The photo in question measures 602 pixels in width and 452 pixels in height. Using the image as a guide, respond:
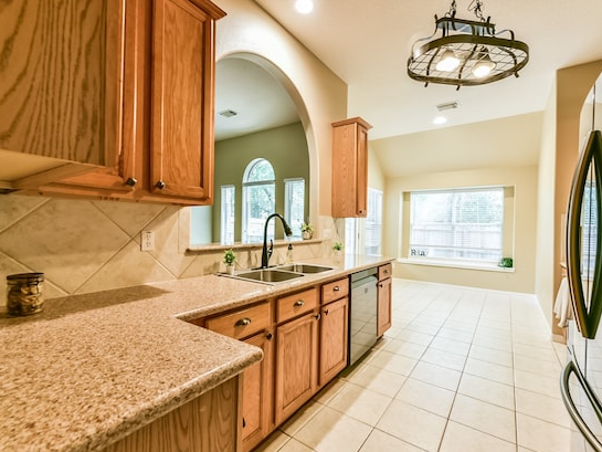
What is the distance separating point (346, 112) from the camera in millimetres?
3677

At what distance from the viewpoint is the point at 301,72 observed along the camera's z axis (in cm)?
291

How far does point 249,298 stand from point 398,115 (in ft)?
14.2

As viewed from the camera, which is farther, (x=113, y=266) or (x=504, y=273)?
(x=504, y=273)

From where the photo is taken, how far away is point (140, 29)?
1.32 m

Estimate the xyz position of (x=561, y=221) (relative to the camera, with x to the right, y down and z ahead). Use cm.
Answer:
(304, -5, 309)

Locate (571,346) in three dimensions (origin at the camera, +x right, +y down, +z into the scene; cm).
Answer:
(130, 58, 127)

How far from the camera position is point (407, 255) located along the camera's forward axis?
6.56m

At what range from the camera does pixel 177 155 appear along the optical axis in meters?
1.44

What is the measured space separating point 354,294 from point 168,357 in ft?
5.86

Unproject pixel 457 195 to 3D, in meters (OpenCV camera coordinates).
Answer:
(3.45, -0.68, 5.92)

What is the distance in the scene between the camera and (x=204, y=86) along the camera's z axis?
5.12ft

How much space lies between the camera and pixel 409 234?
6533mm

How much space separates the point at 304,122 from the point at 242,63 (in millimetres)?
1057

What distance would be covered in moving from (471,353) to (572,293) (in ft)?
7.29

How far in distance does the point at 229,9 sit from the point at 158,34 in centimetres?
112

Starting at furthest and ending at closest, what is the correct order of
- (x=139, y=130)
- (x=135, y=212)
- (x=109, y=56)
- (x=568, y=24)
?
1. (x=568, y=24)
2. (x=135, y=212)
3. (x=139, y=130)
4. (x=109, y=56)

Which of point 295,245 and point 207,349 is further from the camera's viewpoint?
point 295,245

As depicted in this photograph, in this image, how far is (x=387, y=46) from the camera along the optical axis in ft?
9.36

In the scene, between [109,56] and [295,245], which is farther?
[295,245]

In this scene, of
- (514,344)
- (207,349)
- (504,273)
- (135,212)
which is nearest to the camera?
(207,349)

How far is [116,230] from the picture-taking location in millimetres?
1534

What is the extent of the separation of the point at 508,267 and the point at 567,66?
3611 millimetres
